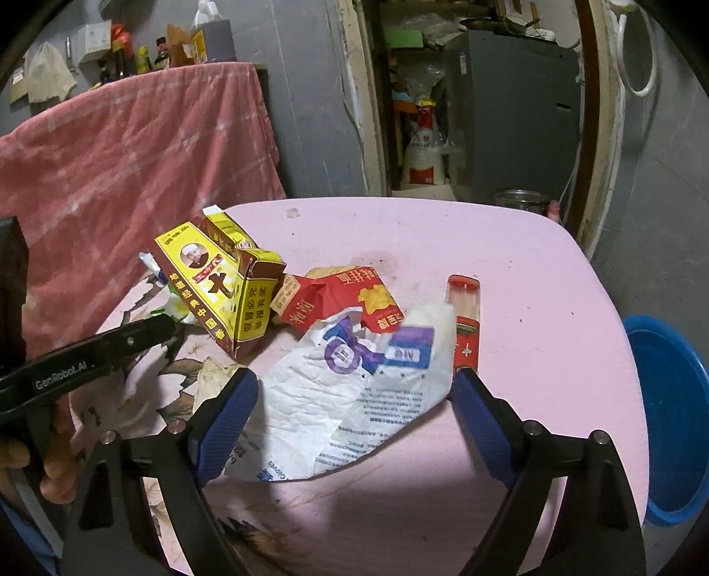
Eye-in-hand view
How much distance separates the camera from the flat white printed paper bag at (355, 399) in centimetres? Reply in plain English.
About 10.1 cm.
The grey cabinet at (510, 111) closer than the red tube at (465, 324)?
no
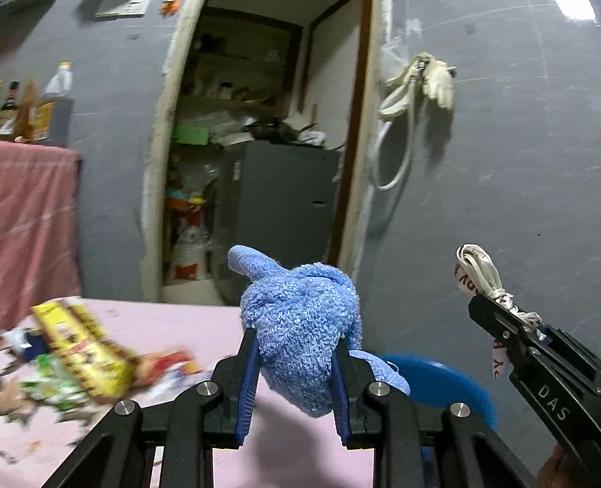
How much distance separates the camera from the point at (108, 254) in centimetres? Reply in plain English.
About 67.1 cm.
The pink worktop at (181, 322) closer than the fluffy blue cloth at (300, 322)?
no
